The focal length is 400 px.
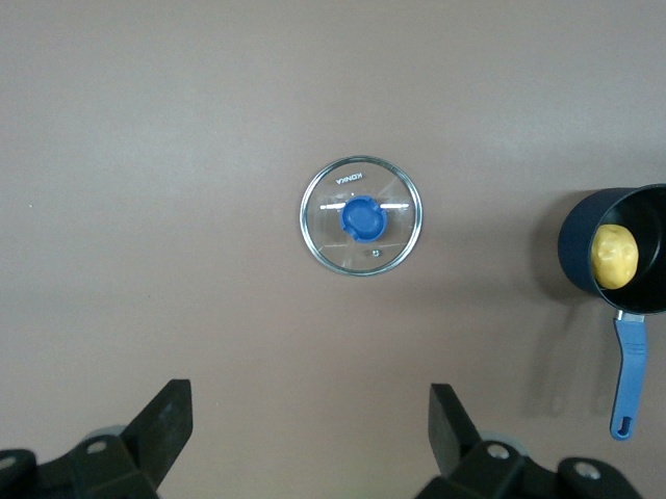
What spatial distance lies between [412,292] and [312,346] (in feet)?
0.562

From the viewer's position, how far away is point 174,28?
1.763ft

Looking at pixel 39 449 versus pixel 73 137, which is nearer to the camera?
pixel 73 137

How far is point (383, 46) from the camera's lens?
546mm

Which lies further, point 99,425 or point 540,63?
point 99,425

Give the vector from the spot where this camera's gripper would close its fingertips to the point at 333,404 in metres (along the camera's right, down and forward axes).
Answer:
(0.006, 0.174, 0.464)

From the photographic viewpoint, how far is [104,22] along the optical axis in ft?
1.754

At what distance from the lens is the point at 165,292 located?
0.596 metres

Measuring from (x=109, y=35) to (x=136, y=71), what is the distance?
0.055m

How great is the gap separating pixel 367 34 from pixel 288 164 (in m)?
0.205

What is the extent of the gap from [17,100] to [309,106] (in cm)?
40.0

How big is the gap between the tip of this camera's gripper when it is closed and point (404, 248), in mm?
442

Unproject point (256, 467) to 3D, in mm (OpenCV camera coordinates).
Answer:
(-128, 343, 644)

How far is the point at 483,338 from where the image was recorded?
61.5cm

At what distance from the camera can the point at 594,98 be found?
22.07 inches

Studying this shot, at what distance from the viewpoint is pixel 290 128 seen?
0.561 metres

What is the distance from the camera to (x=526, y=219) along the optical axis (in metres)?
0.586

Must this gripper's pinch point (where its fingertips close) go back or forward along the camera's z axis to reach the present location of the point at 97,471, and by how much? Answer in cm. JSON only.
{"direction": "back", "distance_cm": 7.1}

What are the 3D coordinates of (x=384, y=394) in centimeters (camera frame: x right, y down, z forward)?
(7.5, 21.9, 62.7)

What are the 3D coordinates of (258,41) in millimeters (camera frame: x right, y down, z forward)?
(-105, -288, 542)

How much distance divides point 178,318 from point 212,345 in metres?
0.065

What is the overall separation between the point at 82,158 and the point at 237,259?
0.845ft

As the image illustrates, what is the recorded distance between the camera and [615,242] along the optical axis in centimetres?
53.4

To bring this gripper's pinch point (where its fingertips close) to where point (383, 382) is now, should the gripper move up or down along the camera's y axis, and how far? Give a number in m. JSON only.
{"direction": "down", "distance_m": 0.136}
